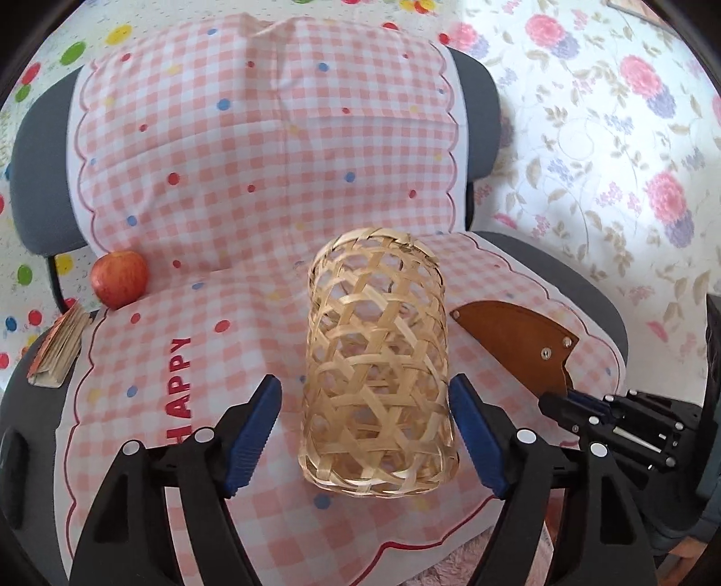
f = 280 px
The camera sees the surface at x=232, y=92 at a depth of 8 inches.
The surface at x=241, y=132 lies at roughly 9 inches from the camera.
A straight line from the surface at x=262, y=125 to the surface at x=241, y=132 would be 1 inch long.
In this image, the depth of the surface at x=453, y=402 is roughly 4 inches.
